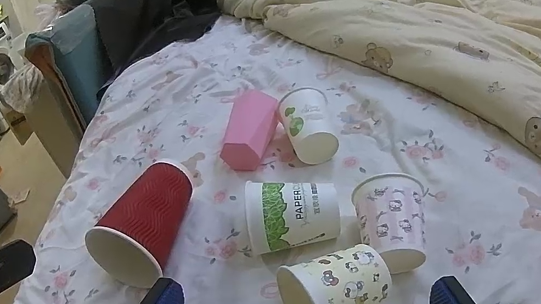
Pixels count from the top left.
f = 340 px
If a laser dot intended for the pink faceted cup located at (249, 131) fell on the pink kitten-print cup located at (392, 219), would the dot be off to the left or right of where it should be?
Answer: right
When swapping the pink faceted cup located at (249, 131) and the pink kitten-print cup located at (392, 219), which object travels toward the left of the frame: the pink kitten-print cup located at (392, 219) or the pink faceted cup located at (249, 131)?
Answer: the pink kitten-print cup
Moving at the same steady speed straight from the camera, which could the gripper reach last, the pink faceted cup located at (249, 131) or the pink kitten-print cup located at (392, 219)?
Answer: the pink faceted cup
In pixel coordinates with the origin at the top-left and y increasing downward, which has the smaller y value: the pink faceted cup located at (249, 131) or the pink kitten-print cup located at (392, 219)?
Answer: the pink faceted cup
